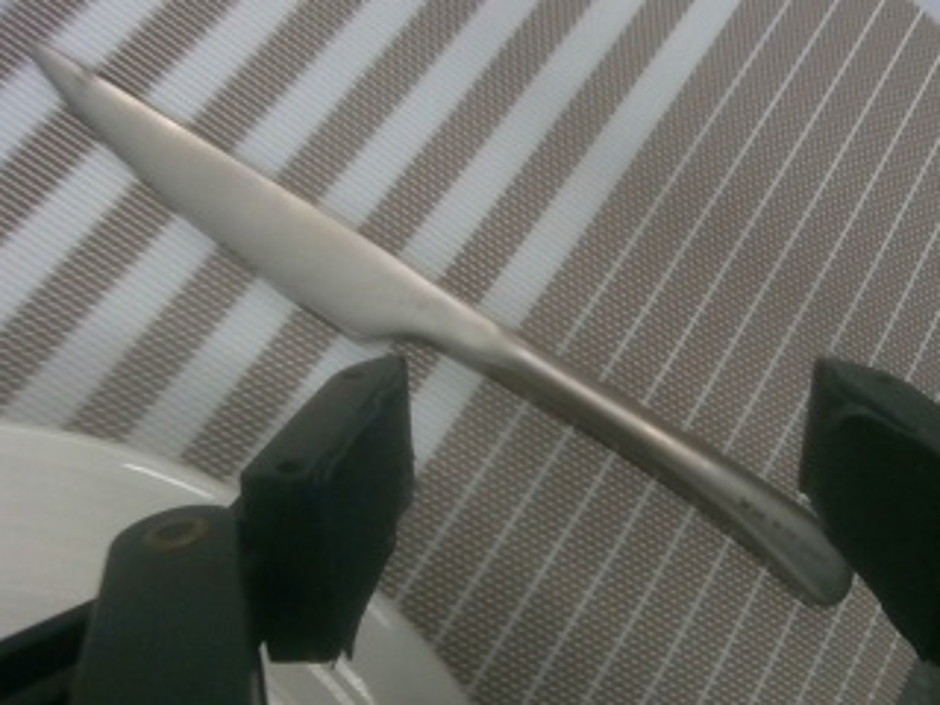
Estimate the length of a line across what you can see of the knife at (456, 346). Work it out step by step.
True size ~ 23.6 cm
Endpoints: (74, 114), (850, 586)
Size in the image = sqrt((850 - 74)**2 + (586 - 114)**2) = 908 px
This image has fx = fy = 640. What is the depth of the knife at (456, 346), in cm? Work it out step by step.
Distance from the camera = focal length * true size / size in the image = 640 * 23.6 / 908 = 16.6 cm
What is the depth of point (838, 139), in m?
0.21
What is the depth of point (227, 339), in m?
0.15
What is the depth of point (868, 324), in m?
0.20
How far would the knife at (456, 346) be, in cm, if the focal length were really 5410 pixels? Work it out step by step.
Distance from the camera = focal length * true size / size in the image = 5410 * 23.6 / 908 = 140.6 cm
